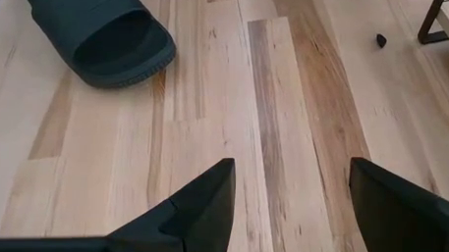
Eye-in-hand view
[request] Please report the distance between the fingertips and the black slide at x=113, y=42. (in m) Use a full sentence.
[reply] The black slide at x=113, y=42 lies roughly 0.281 m from the fingertips.
